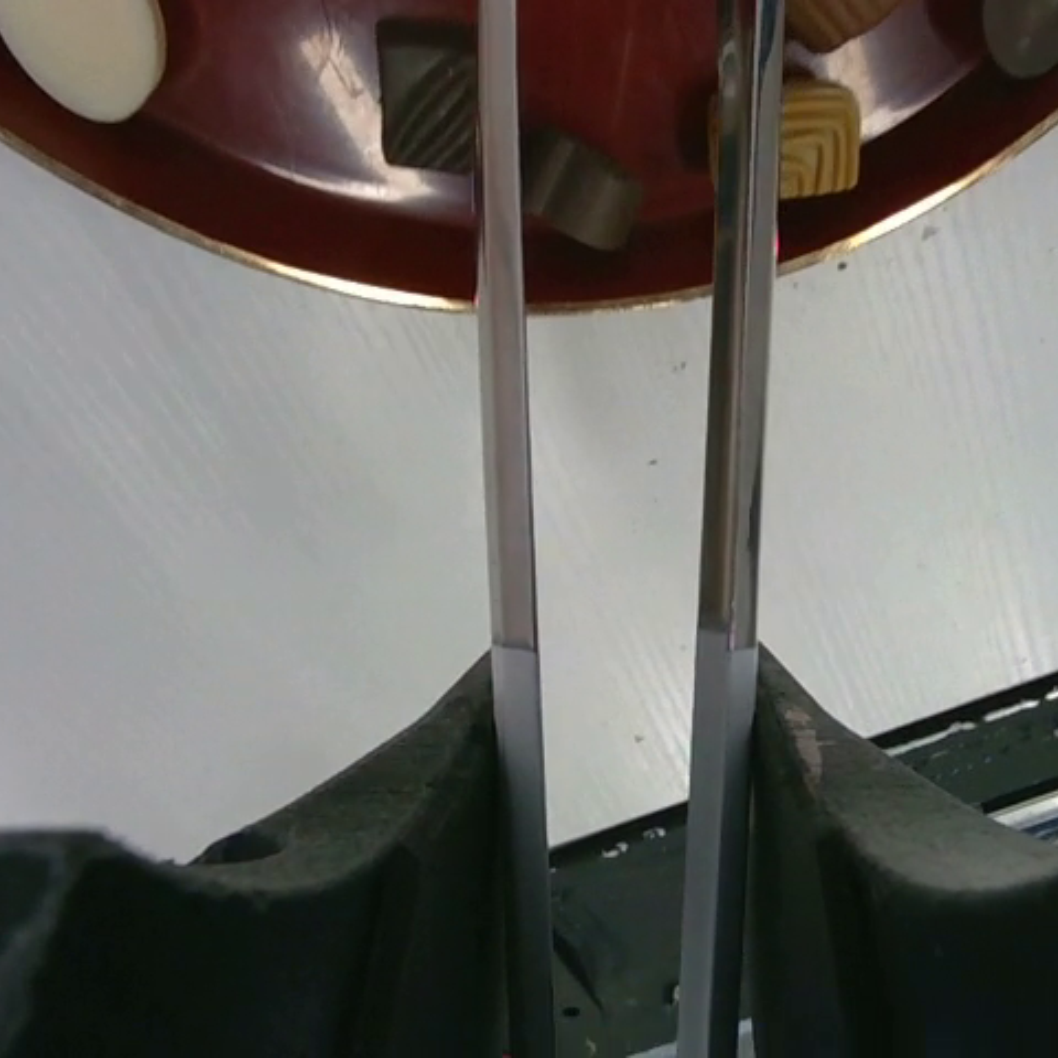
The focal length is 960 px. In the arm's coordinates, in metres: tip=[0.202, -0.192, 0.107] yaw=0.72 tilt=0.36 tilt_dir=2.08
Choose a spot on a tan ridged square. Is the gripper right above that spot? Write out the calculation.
Tan ridged square: pixel (816, 100)
Spot straight below the gripper: (598, 404)
Error right in the picture ≈ 0.041 m
Error up in the picture ≈ 0.071 m
Picture right, in the arm's axes = (cos(yaw), sin(yaw)) = (cos(0.72), sin(0.72)) = (0.752, 0.659)
Picture up, in the arm's axes = (-sin(yaw), cos(yaw)) = (-0.659, 0.752)
Move = error right × picture right + error up × picture up = 0.041 × (0.752, 0.659) + 0.071 × (-0.659, 0.752) = (-0.016, 0.080) m
Target = tip + move = (0.202, -0.192) + (-0.016, 0.080) = (0.186, -0.112) m
Length of the move = √((-0.016)² + 0.080²) = 0.082 m
Lined up (within 0.02 m)? 0.082 ≥ 0.02, so no
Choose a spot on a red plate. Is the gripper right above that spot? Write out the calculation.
Red plate: pixel (245, 164)
Spot straight below the gripper: (598, 404)
Error right in the picture ≈ -0.071 m
Error up in the picture ≈ 0.060 m
Picture right, in the arm's axes = (cos(yaw), sin(yaw)) = (cos(0.72), sin(0.72)) = (0.752, 0.659)
Picture up, in the arm's axes = (-sin(yaw), cos(yaw)) = (-0.659, 0.752)
Move = error right × picture right + error up × picture up = -0.071 × (0.752, 0.659) + 0.060 × (-0.659, 0.752) = (-0.093, -0.002) m
Target = tip + move = (0.202, -0.192) + (-0.093, -0.002) = (0.109, -0.194) m
Length of the move = √((-0.093)² + (-0.002)²) = 0.093 m
Lined up (within 0.02 m)? 0.093 ≥ 0.02, so no
